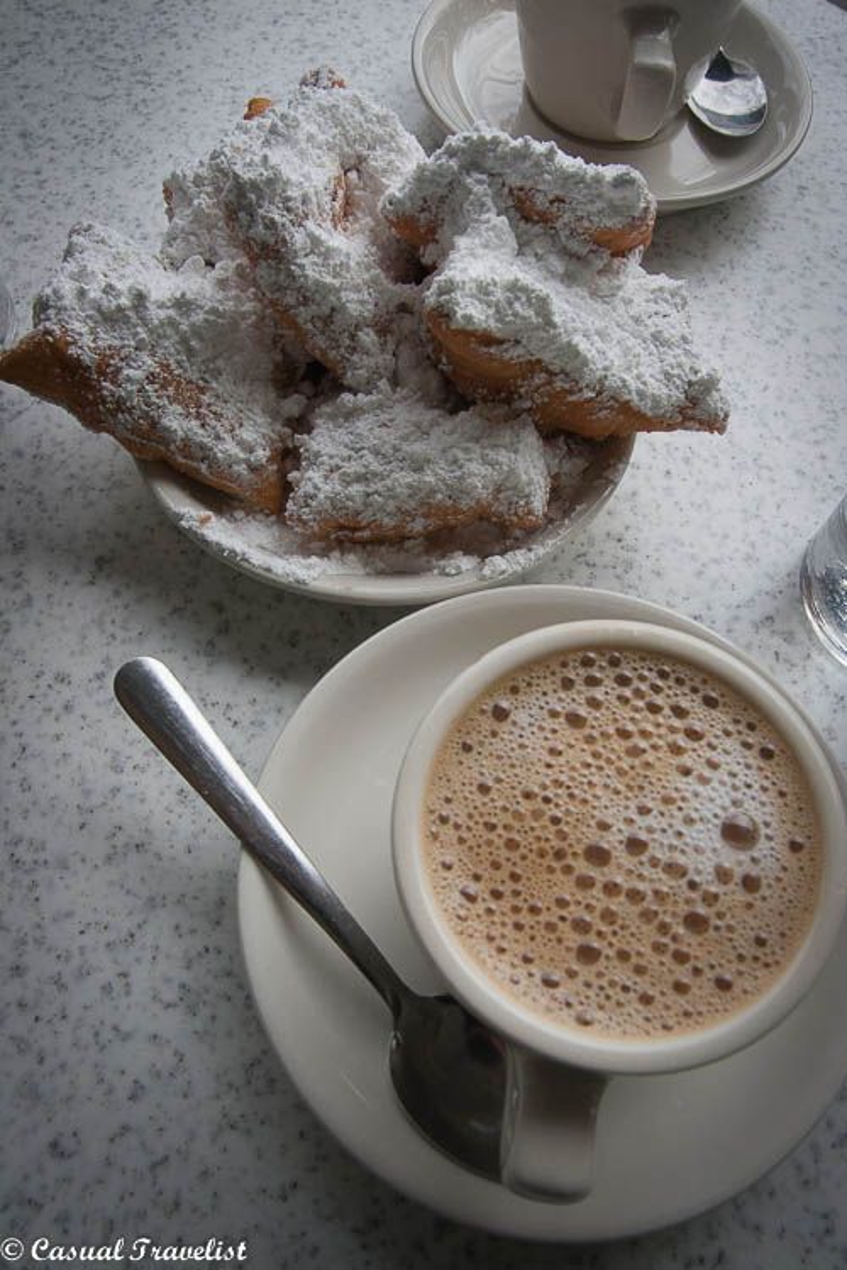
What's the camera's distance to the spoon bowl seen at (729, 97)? 480 millimeters or so.
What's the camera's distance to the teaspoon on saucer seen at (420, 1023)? 309 millimeters or so.
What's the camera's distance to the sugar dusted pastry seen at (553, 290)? 370 millimeters or so.
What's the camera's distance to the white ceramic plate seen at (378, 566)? 372 millimeters or so.
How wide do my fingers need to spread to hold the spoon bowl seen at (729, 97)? It's about 31 millimeters across.
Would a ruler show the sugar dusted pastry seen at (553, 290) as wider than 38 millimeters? yes
